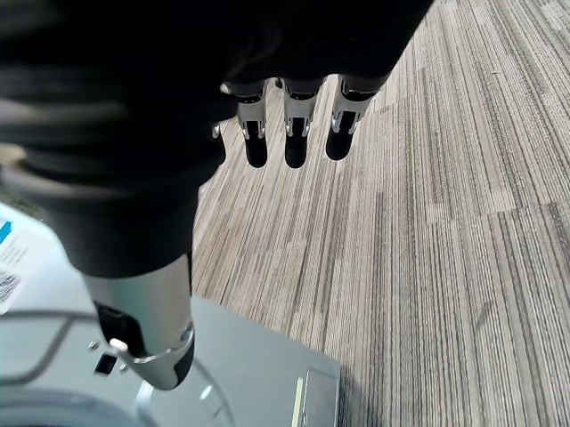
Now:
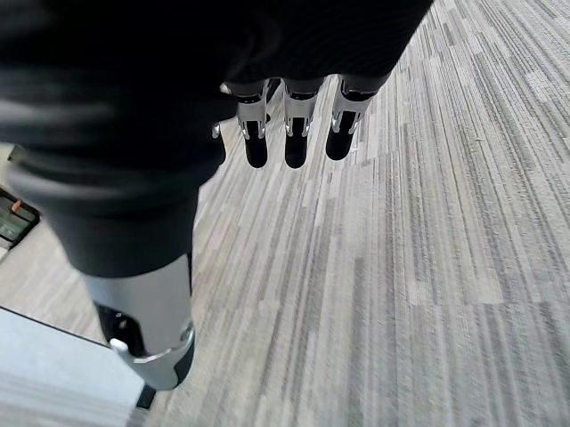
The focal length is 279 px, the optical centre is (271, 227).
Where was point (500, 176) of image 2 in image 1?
[515, 102]
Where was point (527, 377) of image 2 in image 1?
[534, 264]
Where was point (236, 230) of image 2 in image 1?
[260, 188]
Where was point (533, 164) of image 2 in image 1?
[546, 87]
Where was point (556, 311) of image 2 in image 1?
[563, 208]
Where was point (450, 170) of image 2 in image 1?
[467, 103]
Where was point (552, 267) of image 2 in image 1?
[561, 173]
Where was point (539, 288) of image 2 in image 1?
[548, 192]
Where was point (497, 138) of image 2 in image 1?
[513, 69]
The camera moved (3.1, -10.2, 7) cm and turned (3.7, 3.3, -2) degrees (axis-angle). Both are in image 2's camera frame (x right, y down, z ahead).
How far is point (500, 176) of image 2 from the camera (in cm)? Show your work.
Match in image 1: (515, 102)
Lens distortion: small
Without the rotation = (515, 102) rotated by (-3.7, -3.3, 2) degrees = (486, 136)
Shift in y = 136 − 176 = -40 px
Pixels from centre = 136 − 227 = -91 px
Depth = (focal length × move down − pixels from centre × move ahead) ÷ shift = (279 × (-10.2) − (-91) × 7) ÷ (-40) = (-2845.8 − (-637)) ÷ (-40) = -2208.8 ÷ (-40) = 55.2 cm
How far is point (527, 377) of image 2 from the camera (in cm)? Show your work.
Match in image 1: (534, 264)
Lens distortion: small
Without the rotation = (534, 264) rotated by (-3.7, -3.3, 2) degrees = (506, 289)
Shift in y = 289 − 377 = -88 px
Pixels from centre = 289 − 227 = 62 px
Depth = (focal length × move down − pixels from centre × move ahead) ÷ shift = (279 × (-10.2) − 62 × 7) ÷ (-88) = (-2845.8 − 434) ÷ (-88) = -3279.8 ÷ (-88) = 37.3 cm
